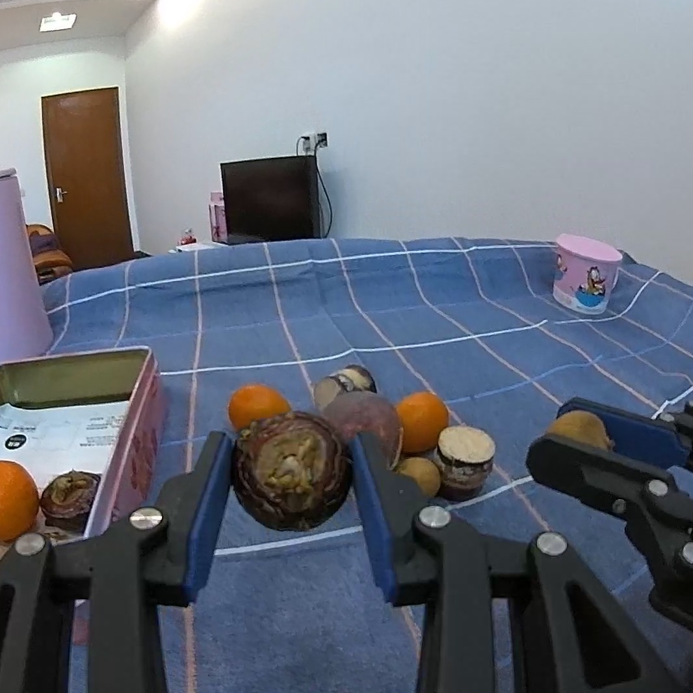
If the gripper were lined up over the dark brown scaly fruit at <68, 497> but meant to reach the purple-brown fruit at <292, 470>, which way should it shift in the image, left or right?
Answer:
right
With y measured upward from the image's bottom edge, is the y of the pink cup greater than the y of the dark brown scaly fruit at <68, 497>?
Answer:
yes
If a sheet were pulled sideways across the picture so it covered the purple-brown fruit at <292, 470> before the dark brown scaly fruit at <68, 497>, which side would it come from, left or right?
Answer:
right
If the image were mirrored left to right before planning, on which side, right or left, would the pink cup appear?
Answer:
left
